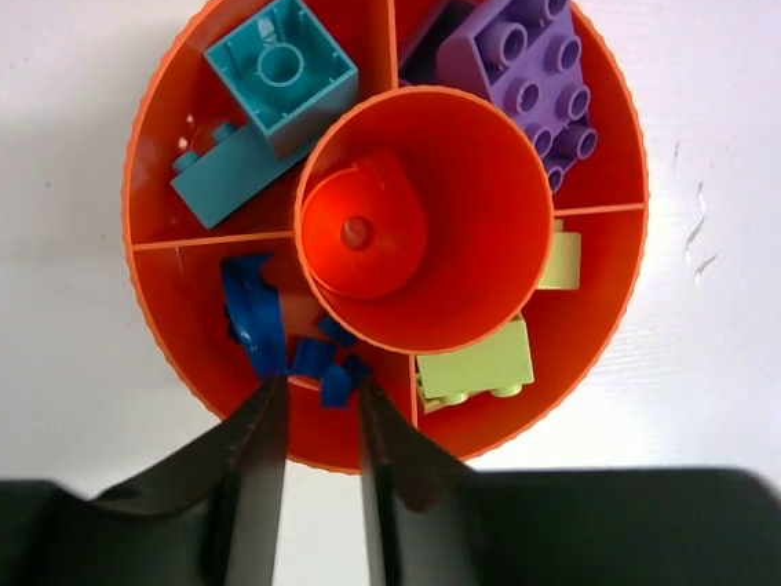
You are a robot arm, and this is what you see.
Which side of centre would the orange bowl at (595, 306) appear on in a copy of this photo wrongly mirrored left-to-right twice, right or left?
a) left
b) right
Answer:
b
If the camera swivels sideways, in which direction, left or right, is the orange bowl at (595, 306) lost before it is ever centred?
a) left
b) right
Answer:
a
